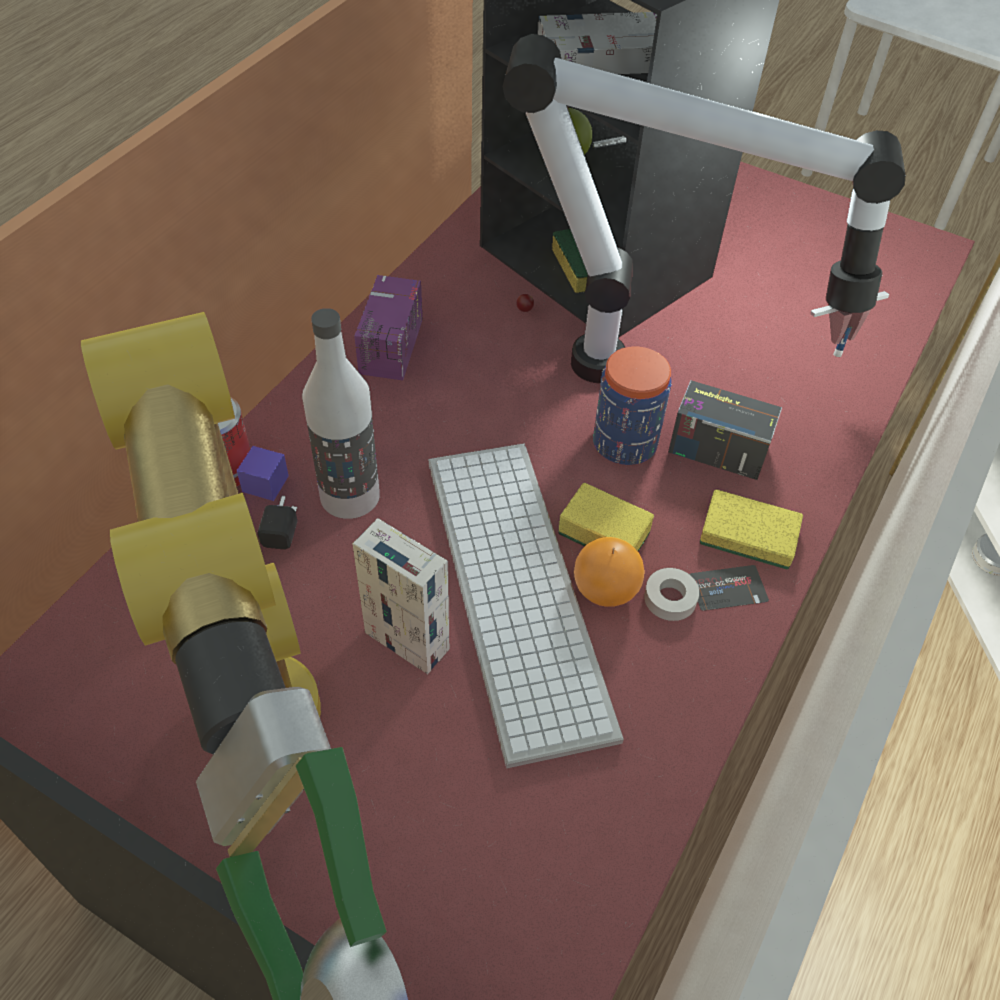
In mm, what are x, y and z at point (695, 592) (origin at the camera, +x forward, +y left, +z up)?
(1232, -232, -110)

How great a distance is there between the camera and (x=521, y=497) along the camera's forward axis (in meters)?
1.320

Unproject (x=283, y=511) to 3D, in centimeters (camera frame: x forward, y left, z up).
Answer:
(126.8, 26.4, -1.4)

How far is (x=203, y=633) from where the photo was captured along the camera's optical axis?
0.730 meters

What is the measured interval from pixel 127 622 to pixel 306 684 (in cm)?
24.5

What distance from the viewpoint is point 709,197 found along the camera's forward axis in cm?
145.9

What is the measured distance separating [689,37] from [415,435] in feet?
1.943

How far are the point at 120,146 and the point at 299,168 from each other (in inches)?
14.56

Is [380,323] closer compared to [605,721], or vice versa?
[605,721]

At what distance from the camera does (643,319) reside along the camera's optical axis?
154.6 centimetres

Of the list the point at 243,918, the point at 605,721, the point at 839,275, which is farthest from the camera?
the point at 839,275

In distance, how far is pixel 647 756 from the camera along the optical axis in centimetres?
112.2

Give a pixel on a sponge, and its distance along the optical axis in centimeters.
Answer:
[751, 529], 128.3 centimeters

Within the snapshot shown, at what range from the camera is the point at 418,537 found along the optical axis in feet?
4.246

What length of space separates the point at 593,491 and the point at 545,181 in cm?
48.3

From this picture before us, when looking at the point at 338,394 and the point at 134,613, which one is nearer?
the point at 134,613

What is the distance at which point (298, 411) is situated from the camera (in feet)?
4.659

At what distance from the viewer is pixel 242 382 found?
1750mm
